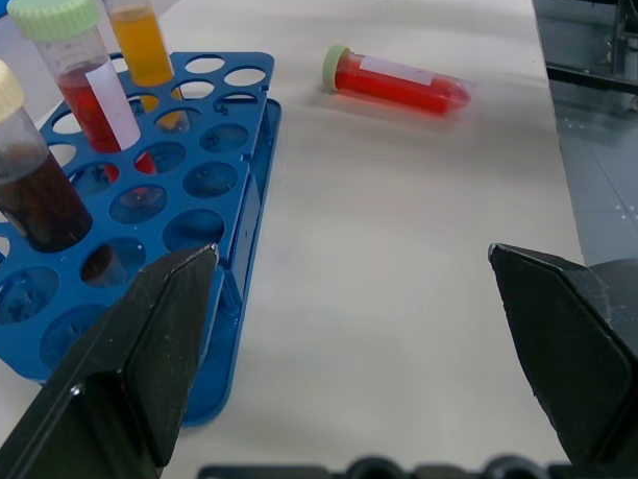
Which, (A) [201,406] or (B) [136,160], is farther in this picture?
(B) [136,160]

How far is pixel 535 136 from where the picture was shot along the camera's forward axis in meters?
0.308

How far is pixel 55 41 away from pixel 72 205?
2.77 inches

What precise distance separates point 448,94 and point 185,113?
0.609 feet

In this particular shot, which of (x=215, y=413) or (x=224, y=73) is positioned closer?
(x=215, y=413)

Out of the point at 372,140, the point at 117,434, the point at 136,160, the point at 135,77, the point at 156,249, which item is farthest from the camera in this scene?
the point at 372,140

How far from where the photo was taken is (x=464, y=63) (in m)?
0.384

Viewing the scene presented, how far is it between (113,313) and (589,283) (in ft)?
0.272

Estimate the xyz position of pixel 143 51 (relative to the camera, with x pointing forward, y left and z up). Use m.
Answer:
(0.250, 0.107, 0.115)

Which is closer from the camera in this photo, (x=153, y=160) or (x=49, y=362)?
(x=49, y=362)

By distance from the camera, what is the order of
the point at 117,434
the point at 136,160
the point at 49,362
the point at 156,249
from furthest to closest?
the point at 136,160
the point at 156,249
the point at 49,362
the point at 117,434

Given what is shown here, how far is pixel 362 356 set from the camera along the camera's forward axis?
0.644 ft

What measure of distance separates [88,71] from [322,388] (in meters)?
0.180

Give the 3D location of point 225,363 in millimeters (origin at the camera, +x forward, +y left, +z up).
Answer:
(185, 42, -56)

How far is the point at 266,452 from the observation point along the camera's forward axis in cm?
16.9

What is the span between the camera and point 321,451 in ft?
0.554

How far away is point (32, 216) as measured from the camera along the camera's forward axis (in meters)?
0.159

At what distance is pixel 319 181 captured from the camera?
28.0 cm

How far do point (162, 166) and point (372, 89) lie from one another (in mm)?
172

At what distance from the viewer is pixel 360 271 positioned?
23.0 cm

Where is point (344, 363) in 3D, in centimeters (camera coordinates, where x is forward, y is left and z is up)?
(19.4, -1.2, -5.9)

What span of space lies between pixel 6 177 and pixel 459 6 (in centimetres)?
49.4

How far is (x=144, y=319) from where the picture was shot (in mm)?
65
